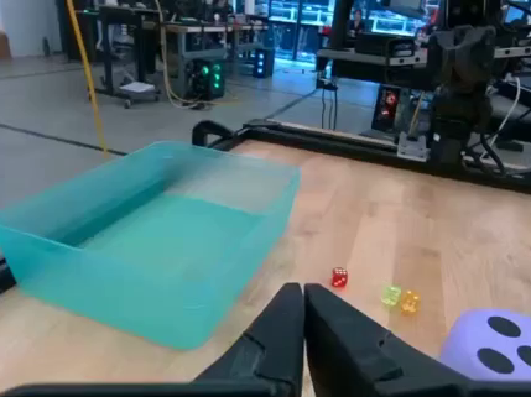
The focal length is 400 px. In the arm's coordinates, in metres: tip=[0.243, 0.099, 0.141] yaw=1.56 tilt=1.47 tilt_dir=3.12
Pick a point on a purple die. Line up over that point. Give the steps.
Purple die: pixel (503, 346)
Going straight down, the gripper lands: below the image
Gap right in the image ≈ 0.120 m
Gap up in the image ≈ 0.069 m
Image right, in the arm's axes = (cos(yaw), sin(yaw)) = (cos(1.56), sin(1.56)) = (0.011, 1.000)
Image up, in the arm's axes = (-sin(yaw), cos(yaw)) = (-1.000, 0.011)
Move = gap right * image right + gap up * image up = 0.120 * (0.011, 1.000) + 0.069 * (-1.000, 0.011) = (-0.068, 0.121) m
Target = tip + move = (0.243, 0.099) + (-0.068, 0.121) = (0.175, 0.220) m
Length of the move = sqrt((-0.068)^2 + 0.121^2) = 0.139 m
Already lined up (within 0.02 m)? 0.139 >= 0.02, so no
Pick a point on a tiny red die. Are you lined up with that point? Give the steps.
Tiny red die: pixel (341, 272)
Going straight down, the gripper lands: below the image
Gap right in the image ≈ 0.071 m
Gap up in the image ≈ 0.228 m
Image right, in the arm's axes = (cos(yaw), sin(yaw)) = (cos(1.56), sin(1.56)) = (0.011, 1.000)
Image up, in the arm's axes = (-sin(yaw), cos(yaw)) = (-1.000, 0.011)
Move = gap right * image right + gap up * image up = 0.071 * (0.011, 1.000) + 0.228 * (-1.000, 0.011) = (-0.227, 0.074) m
Target = tip + move = (0.243, 0.099) + (-0.227, 0.074) = (0.016, 0.173) m
Length of the move = sqrt((-0.227)^2 + 0.074^2) = 0.239 m
Lined up (within 0.02 m)? 0.239 >= 0.02, so no
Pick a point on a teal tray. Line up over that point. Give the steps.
Teal tray: pixel (136, 245)
Going straight down, the gripper lands: below the image
Gap right in the image ≈ -0.128 m
Gap up in the image ≈ 0.258 m
Image right, in the arm's axes = (cos(yaw), sin(yaw)) = (cos(1.56), sin(1.56)) = (0.011, 1.000)
Image up, in the arm's axes = (-sin(yaw), cos(yaw)) = (-1.000, 0.011)
Move = gap right * image right + gap up * image up = -0.128 * (0.011, 1.000) + 0.258 * (-1.000, 0.011) = (-0.259, -0.125) m
Target = tip + move = (0.243, 0.099) + (-0.259, -0.125) = (-0.016, -0.026) m
Length of the move = sqrt((-0.259)^2 + (-0.125)^2) = 0.288 m
Already lined up (within 0.02 m)? 0.288 >= 0.02, so no
